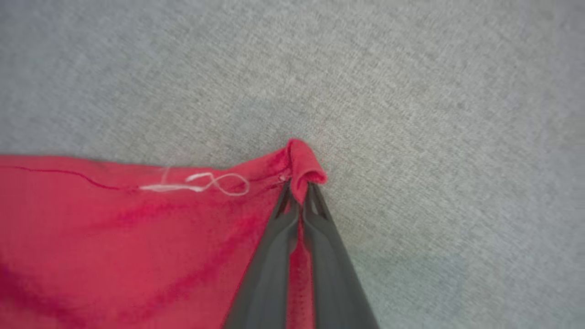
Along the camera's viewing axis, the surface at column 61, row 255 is 10 centimetres out.
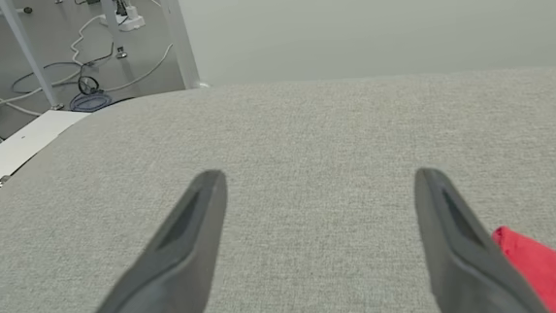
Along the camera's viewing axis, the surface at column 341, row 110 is 39 centimetres out.
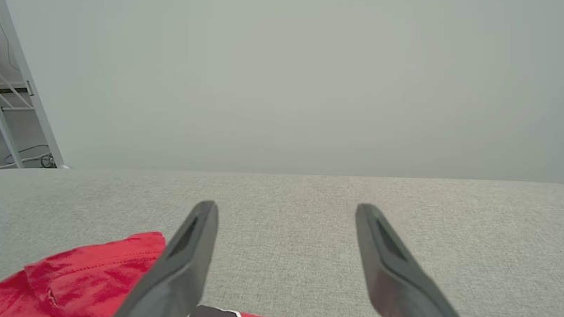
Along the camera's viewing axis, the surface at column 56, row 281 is 23 centimetres out.
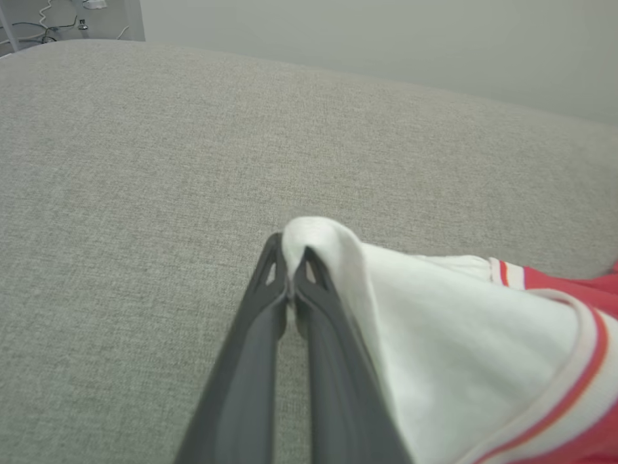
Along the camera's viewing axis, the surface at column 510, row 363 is 10 centimetres out.
